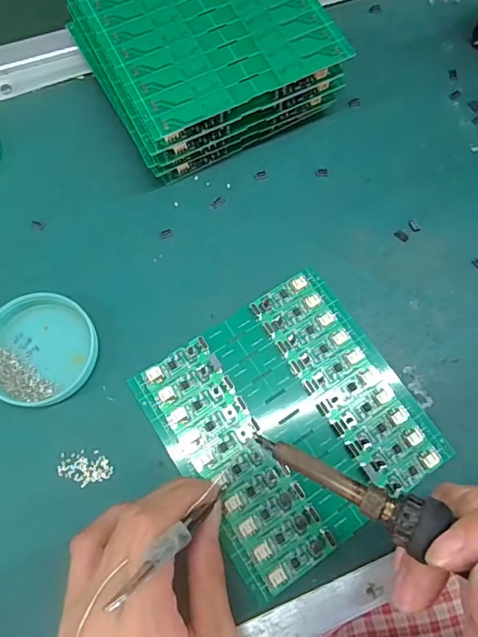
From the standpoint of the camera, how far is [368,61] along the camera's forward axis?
0.35 meters

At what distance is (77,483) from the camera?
27.0cm

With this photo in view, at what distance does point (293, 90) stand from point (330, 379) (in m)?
0.18

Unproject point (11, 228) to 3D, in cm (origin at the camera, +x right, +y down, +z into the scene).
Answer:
(-14.8, -5.9, 31.5)

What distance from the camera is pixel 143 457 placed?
0.28 m

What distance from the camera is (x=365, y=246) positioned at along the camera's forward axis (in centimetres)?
31.3

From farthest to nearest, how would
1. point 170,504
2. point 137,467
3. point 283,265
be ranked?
point 283,265, point 137,467, point 170,504

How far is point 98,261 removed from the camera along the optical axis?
31.0cm

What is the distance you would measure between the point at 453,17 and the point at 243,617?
1.453ft

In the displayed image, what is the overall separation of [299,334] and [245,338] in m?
0.03

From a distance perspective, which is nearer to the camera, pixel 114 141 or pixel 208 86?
pixel 208 86

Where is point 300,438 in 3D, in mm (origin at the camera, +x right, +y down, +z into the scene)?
(35, 69, 278)

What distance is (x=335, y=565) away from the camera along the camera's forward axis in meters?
0.26

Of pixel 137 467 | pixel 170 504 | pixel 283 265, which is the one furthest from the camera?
pixel 283 265

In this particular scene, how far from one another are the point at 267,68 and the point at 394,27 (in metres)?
0.15

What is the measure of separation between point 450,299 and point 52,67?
32.6 centimetres

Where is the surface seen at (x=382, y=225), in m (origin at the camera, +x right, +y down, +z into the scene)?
(0.097, -0.063, 0.318)

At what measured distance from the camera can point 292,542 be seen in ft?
0.86

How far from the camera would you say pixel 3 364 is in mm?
286

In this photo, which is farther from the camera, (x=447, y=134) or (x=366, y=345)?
(x=447, y=134)

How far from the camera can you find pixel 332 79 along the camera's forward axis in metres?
0.31

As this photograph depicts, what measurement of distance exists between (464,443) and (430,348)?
5.8cm

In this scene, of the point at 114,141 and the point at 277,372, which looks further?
the point at 114,141
